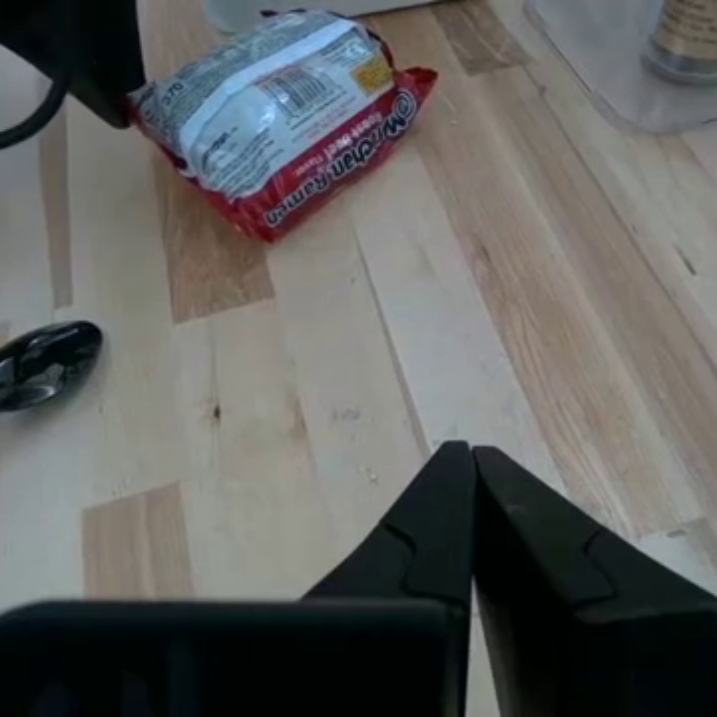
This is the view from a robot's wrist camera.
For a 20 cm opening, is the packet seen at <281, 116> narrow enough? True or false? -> true
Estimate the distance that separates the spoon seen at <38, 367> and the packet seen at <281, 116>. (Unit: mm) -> 151 mm
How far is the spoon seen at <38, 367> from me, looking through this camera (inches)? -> 10.3 in
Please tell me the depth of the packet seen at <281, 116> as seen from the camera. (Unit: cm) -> 29.3 cm
